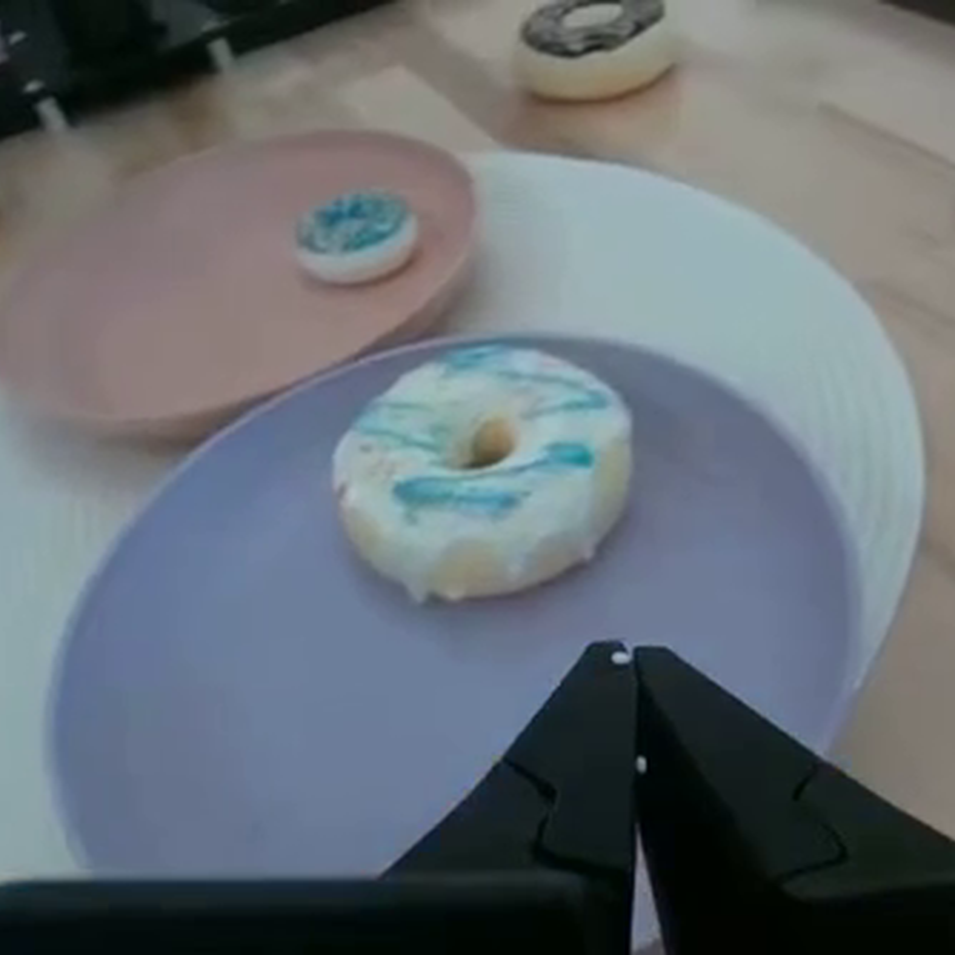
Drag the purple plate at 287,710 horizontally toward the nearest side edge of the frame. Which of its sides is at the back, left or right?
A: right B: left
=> A
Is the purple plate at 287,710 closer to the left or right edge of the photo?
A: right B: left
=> B
